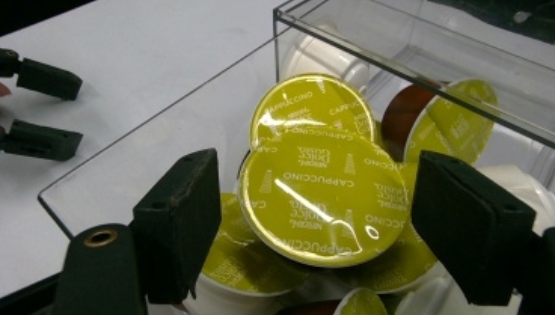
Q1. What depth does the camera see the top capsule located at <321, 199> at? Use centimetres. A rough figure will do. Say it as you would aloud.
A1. ten centimetres

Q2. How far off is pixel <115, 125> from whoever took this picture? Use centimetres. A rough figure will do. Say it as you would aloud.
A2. twenty-seven centimetres

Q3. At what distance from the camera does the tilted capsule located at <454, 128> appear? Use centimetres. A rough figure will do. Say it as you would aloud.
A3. fourteen centimetres

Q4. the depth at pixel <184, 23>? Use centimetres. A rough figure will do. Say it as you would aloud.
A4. thirty-six centimetres

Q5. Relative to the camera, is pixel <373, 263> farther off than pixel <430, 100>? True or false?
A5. false

